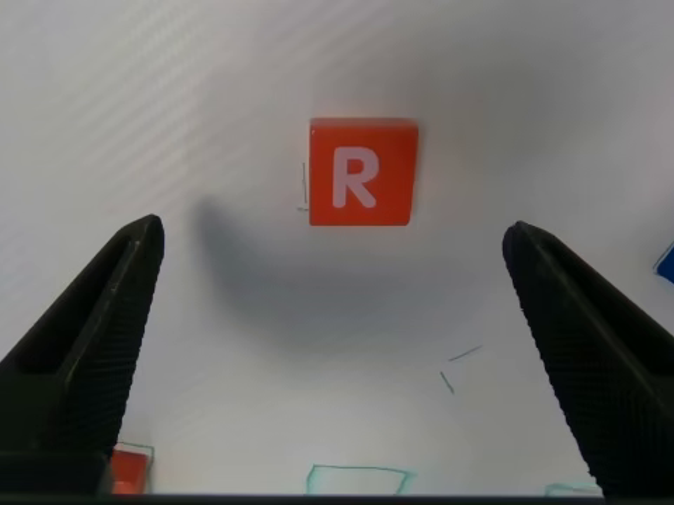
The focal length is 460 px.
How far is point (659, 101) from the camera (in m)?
0.13
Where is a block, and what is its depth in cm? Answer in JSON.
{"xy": [364, 149], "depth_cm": 12.2}
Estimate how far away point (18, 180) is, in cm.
14.5
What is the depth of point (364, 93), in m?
0.13
